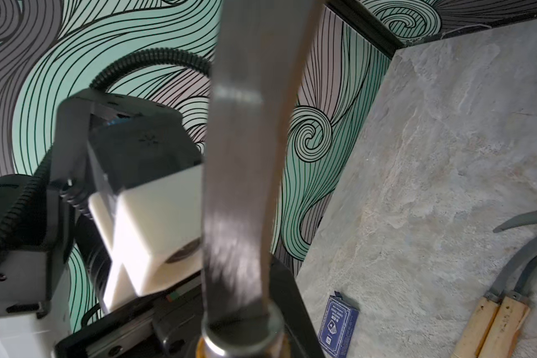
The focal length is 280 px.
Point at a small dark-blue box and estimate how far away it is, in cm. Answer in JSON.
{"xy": [341, 314], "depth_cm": 52.4}
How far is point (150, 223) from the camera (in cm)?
7.2
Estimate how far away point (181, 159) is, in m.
0.083
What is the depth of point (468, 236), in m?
0.405
